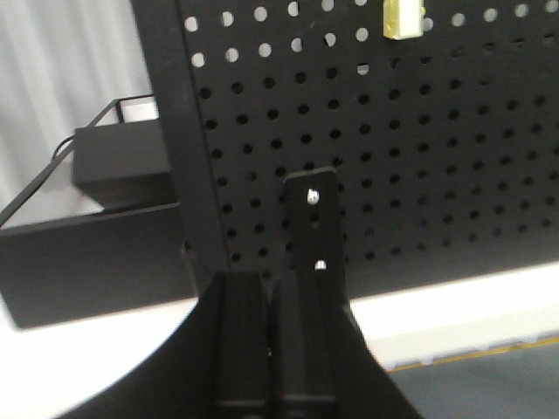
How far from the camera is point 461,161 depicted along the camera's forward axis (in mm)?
242

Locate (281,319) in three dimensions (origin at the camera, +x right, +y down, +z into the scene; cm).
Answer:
(0.3, 2.7, 8.9)

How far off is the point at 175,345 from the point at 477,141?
21.5cm

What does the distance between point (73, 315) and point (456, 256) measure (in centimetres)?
25.2

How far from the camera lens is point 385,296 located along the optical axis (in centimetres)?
27.5

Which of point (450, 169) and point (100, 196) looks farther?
point (100, 196)

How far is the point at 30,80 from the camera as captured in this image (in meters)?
0.910

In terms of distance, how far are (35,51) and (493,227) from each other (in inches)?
36.11

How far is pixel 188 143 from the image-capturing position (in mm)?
220

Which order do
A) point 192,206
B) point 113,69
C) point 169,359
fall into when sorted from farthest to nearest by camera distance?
point 113,69 > point 192,206 > point 169,359

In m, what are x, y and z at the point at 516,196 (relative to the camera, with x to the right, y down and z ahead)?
(0.146, 0.004, 0.256)

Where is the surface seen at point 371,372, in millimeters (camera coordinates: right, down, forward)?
(17, 30, 72)

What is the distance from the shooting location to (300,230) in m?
0.245

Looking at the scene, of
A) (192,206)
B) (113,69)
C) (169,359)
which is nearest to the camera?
(169,359)

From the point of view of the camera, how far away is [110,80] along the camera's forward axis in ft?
3.095

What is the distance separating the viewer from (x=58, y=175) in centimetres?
35.3

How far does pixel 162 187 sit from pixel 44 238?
0.251 feet

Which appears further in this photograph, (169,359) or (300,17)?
(300,17)

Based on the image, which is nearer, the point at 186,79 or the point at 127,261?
the point at 186,79

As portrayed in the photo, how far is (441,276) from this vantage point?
27.3cm

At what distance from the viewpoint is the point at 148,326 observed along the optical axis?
0.282m

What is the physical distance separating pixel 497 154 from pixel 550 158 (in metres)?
0.035

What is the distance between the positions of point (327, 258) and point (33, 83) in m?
0.884
